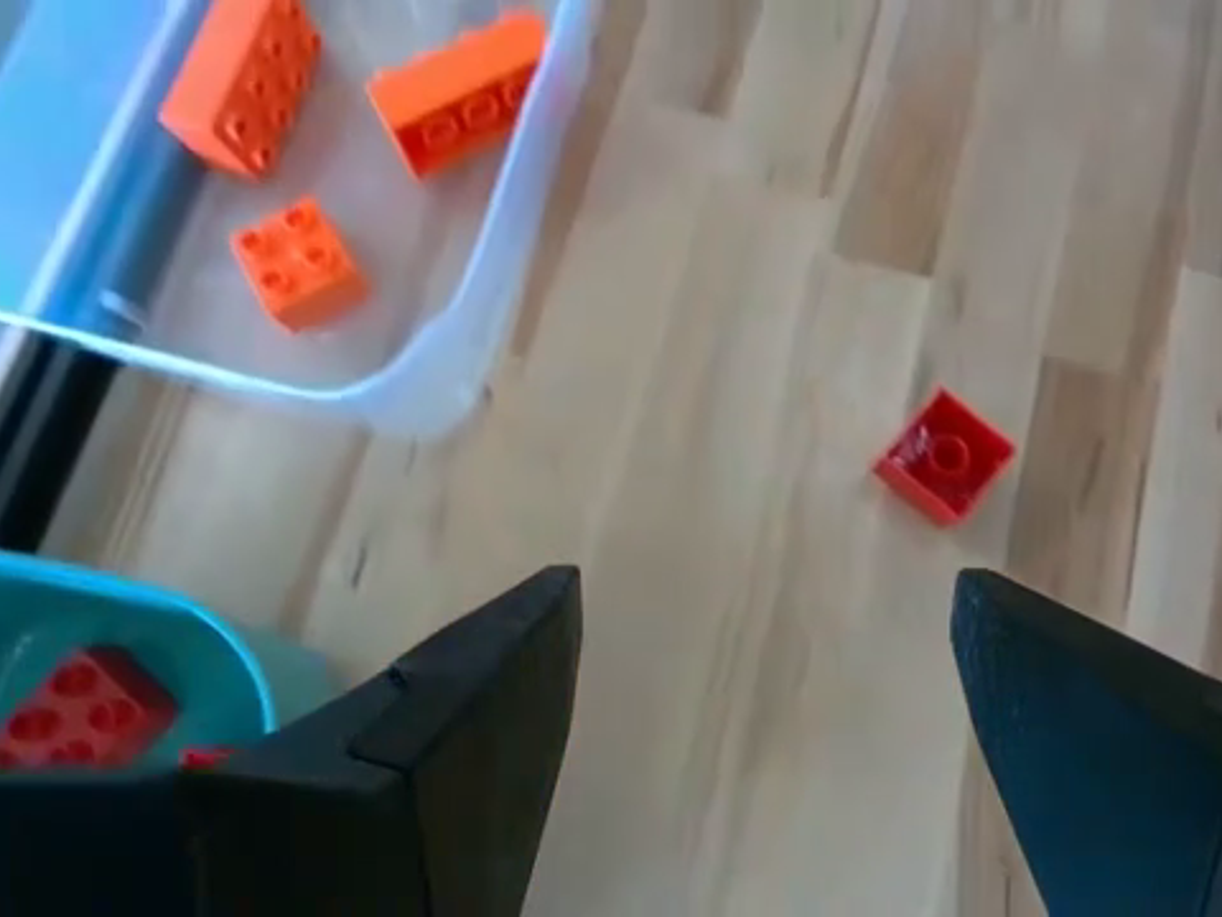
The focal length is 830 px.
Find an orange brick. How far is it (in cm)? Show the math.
Position in the image: (451, 98)
Opposite edges: (388, 131), (538, 62)
Size in the image = √((538 - 388)² + (131 - 62)²) = 165 px
Real size ≈ 5.6 cm
Depth = focal length × real size / size in the image = 830 × 5.6 / 165 = 28.2 cm
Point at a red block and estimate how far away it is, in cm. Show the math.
Position in the image: (948, 457)
Opposite edges: (909, 503), (977, 417)
Size in the image = √((977 - 909)² + (503 - 417)²) = 110 px
Real size ≈ 3.6 cm
Depth = focal length × real size / size in the image = 830 × 3.6 / 110 = 27.2 cm
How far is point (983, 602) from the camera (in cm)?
9.7
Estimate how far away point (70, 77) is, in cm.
24.3
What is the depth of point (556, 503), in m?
0.282
